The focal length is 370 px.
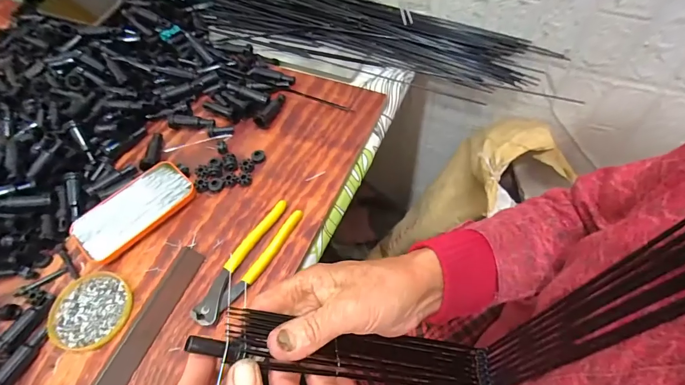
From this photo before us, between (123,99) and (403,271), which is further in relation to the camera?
(123,99)

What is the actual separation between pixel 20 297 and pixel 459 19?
0.768 m

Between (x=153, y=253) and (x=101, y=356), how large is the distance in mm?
120

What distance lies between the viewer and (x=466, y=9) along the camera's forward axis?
2.141 feet

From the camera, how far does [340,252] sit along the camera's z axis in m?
1.243

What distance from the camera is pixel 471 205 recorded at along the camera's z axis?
68.2cm

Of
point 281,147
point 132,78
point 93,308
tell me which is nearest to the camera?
point 93,308

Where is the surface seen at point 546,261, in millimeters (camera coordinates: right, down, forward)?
(174, 59, 315)

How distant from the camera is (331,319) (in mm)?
245

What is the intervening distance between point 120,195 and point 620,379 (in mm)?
528

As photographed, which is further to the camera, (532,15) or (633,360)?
(532,15)

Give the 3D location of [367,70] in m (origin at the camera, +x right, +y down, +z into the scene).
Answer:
(0.042, -0.209, 0.636)

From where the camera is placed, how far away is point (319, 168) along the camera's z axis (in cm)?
51.1

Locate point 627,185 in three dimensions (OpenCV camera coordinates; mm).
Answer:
(224, -5, 292)

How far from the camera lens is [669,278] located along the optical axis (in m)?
0.186

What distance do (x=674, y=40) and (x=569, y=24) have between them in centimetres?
14.7

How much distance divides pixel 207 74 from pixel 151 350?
0.425 metres

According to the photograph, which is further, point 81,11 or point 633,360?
point 81,11

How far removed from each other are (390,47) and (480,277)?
1.534 feet

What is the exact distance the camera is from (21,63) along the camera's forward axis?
2.151 feet

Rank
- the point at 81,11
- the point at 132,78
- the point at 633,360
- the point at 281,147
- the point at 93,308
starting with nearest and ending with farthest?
the point at 633,360 → the point at 93,308 → the point at 281,147 → the point at 132,78 → the point at 81,11

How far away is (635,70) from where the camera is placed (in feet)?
2.018

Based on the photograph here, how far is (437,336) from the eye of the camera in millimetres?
312
